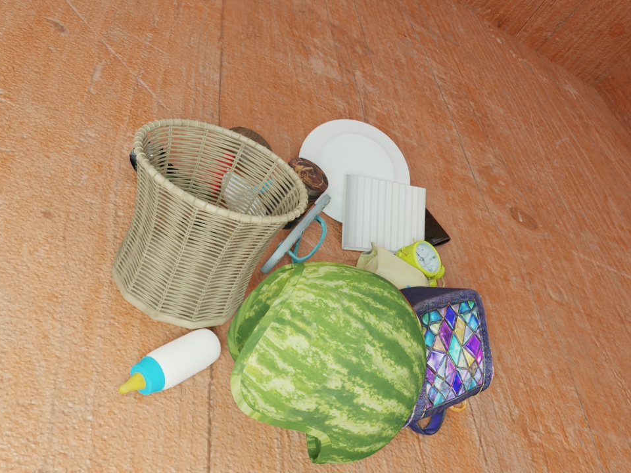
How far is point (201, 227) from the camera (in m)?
0.951
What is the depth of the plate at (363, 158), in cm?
122.5
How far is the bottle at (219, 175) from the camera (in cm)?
105.6
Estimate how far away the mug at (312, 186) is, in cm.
108.2
